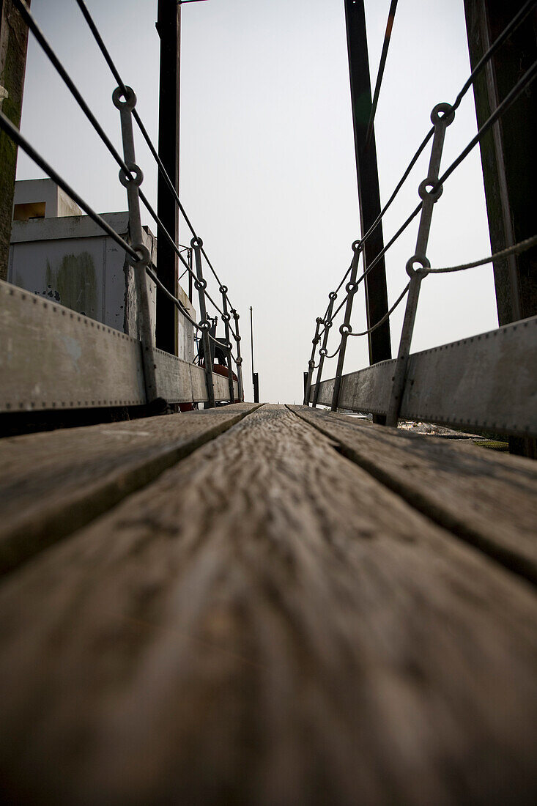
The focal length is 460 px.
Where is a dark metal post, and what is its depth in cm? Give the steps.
Pixel: (420, 256)
Endpoints: (391, 425), (444, 103)
Size in the image = sqrt((444 - 391)**2 + (425 - 103)**2) = 326 px
Physical size ~ 103.0 cm
Depth = focal length * physical size / size in the image = 460 * 103.0 / 326 = 145.3 cm
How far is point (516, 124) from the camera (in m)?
1.740
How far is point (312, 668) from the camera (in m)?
0.353
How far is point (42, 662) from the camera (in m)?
0.356
